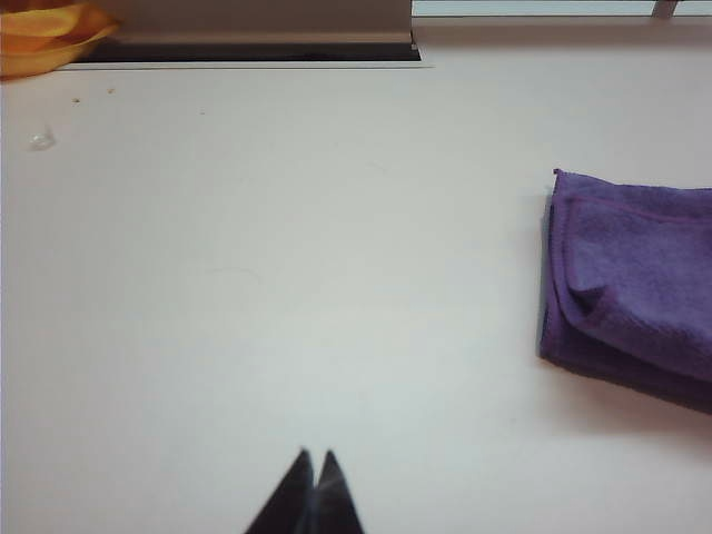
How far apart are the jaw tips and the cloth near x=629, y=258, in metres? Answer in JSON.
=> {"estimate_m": 0.242}
